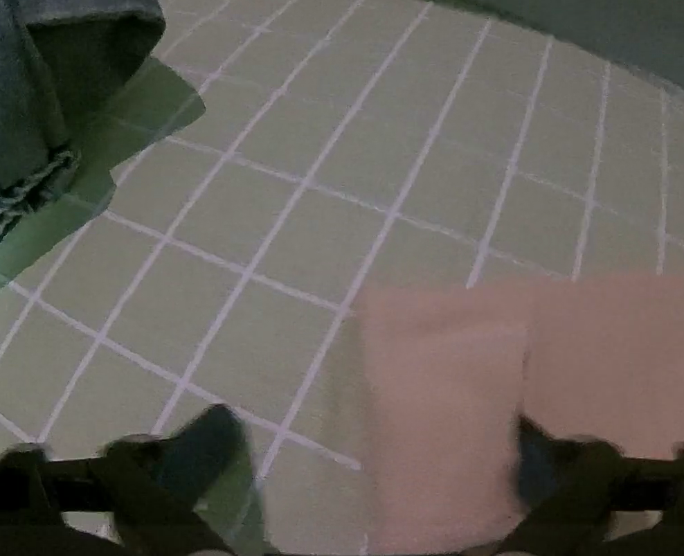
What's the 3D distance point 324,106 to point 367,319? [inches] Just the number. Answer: 4.3
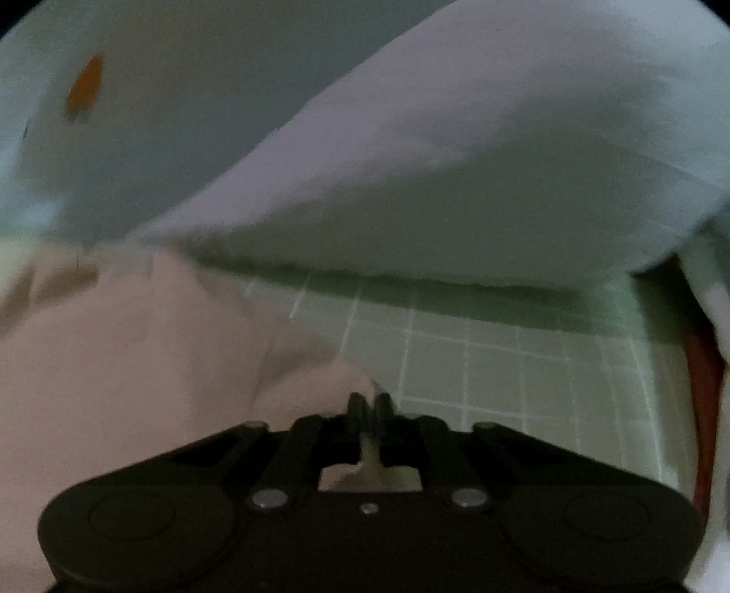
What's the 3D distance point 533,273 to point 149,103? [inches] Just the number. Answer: 11.0
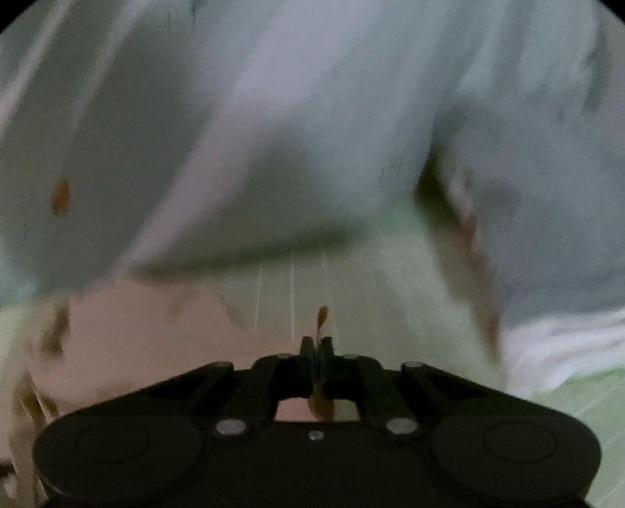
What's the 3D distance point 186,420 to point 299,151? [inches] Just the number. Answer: 9.4
